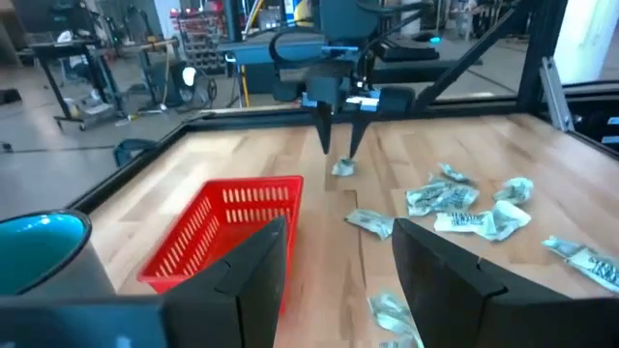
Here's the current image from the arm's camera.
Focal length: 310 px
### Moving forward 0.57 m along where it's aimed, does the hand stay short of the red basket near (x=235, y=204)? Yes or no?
No.

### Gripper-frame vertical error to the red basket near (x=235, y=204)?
Down 0.096 m.

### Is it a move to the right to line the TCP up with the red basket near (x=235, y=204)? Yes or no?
No.

